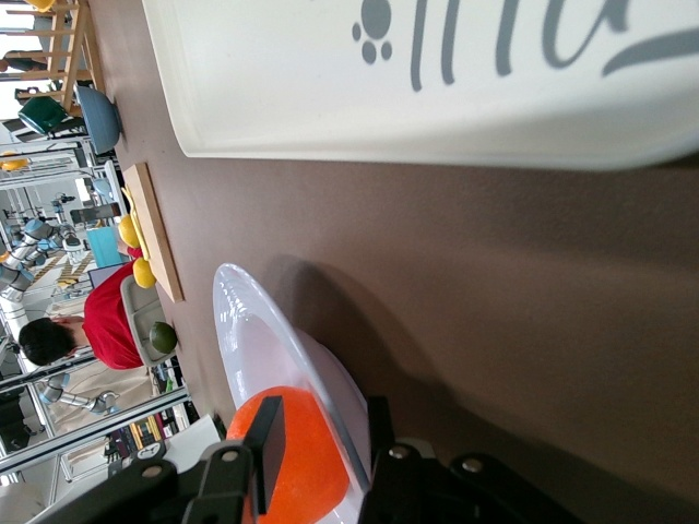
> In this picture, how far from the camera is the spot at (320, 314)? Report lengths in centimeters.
22.5cm
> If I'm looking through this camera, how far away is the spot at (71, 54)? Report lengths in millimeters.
840mm
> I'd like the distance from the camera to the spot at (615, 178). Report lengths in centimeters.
8.2cm
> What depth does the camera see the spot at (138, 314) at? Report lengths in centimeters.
177.0cm
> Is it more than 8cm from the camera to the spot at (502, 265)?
yes
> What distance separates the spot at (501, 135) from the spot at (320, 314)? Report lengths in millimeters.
151mm
